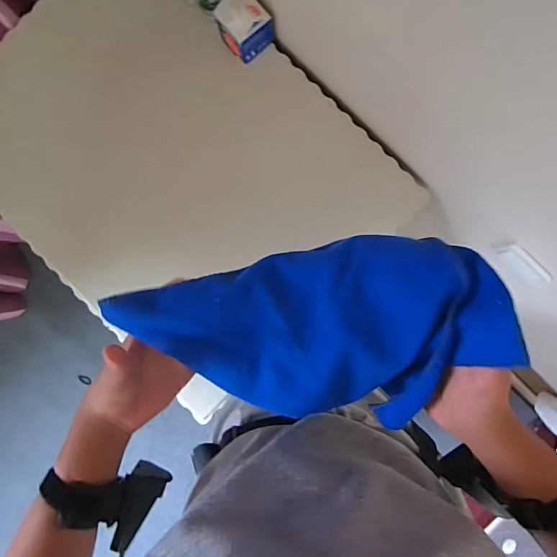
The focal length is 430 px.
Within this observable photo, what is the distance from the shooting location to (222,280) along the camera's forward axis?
14.29 inches

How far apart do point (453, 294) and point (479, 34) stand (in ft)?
1.705

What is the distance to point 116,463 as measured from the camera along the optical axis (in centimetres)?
40.0

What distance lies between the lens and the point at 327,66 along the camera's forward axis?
77.1 centimetres

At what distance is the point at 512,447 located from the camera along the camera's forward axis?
1.062ft

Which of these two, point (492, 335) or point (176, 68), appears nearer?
point (492, 335)

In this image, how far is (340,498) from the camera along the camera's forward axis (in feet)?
1.049

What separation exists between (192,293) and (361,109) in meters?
0.576

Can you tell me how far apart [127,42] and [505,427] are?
830mm

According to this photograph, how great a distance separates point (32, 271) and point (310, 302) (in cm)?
128.8

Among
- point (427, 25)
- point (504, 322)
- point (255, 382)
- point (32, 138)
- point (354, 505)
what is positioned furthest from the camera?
point (32, 138)

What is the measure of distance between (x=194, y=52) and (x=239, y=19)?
0.417 feet

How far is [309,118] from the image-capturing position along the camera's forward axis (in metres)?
0.815

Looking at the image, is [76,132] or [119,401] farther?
[76,132]

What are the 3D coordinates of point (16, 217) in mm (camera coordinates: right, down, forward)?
(-466, -108, 770)

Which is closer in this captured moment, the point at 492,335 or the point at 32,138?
the point at 492,335

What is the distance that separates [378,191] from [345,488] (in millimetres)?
589

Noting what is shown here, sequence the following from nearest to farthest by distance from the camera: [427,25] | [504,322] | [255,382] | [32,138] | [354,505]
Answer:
[504,322], [354,505], [255,382], [427,25], [32,138]

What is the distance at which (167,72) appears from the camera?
0.799 m

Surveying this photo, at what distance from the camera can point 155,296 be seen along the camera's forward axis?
36.3 cm

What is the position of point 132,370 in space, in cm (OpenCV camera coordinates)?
(-12.6, 7.9, 37.3)

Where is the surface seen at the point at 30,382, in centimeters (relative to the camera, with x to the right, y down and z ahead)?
(-85.3, 35.8, 148.6)

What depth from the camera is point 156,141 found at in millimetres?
812
